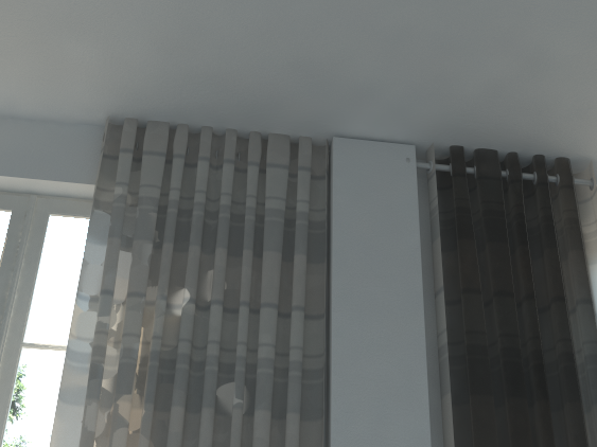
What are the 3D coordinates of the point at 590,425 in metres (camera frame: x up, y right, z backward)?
(-0.80, 1.15, -3.69)

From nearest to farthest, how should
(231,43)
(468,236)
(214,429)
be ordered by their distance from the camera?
(214,429) < (231,43) < (468,236)

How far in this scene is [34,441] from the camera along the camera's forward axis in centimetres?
351

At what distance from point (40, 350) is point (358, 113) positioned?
1.63m

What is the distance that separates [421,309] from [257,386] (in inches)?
29.0

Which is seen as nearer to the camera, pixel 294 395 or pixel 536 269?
pixel 294 395

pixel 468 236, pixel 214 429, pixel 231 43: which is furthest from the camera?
pixel 468 236

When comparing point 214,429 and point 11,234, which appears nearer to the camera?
point 214,429

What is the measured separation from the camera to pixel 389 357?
11.9 feet

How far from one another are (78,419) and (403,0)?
1.94 metres

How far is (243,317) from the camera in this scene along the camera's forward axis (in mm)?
3671

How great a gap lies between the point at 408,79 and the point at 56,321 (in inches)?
67.9

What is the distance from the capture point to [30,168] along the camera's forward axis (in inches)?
158

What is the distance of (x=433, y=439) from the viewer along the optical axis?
361cm

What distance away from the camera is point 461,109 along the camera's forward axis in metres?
4.01

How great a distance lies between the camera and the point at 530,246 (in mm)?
4135

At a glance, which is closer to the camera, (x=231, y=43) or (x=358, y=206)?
(x=231, y=43)

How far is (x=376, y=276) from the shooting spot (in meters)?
3.82

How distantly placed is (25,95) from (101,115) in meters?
0.32

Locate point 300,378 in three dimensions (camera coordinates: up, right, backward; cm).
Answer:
(-59, 1, -357)

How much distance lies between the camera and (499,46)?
12.1 ft

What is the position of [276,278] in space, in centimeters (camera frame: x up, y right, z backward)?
(-22, -9, -379)

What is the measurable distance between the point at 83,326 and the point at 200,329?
0.45 meters
